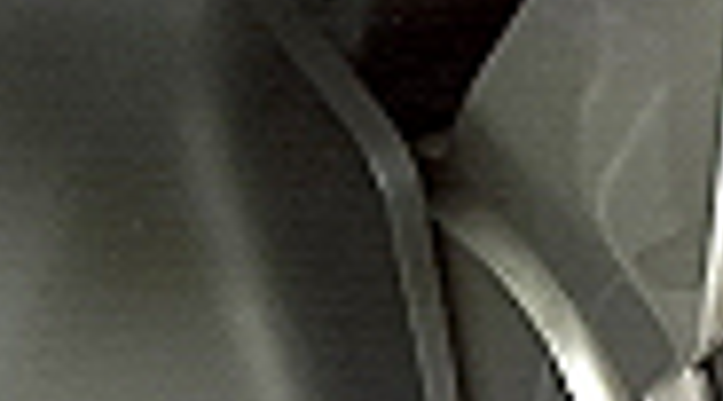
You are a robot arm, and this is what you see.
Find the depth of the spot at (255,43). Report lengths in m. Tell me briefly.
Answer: About 0.172 metres from the camera.
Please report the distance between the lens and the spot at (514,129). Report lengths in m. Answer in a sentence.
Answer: It's about 0.152 metres away.
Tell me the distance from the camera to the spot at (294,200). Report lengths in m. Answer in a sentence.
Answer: I'd estimate 0.179 metres.
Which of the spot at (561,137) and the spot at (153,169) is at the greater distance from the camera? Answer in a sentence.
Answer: That's the spot at (153,169).
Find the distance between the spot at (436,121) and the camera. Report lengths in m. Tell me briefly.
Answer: Looks like 0.200 metres.
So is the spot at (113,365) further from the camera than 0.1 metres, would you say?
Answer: Yes.
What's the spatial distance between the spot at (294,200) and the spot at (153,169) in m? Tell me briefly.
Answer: Around 0.035 metres.
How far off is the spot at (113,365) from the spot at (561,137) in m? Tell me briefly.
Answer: Roughly 0.124 metres in a straight line.
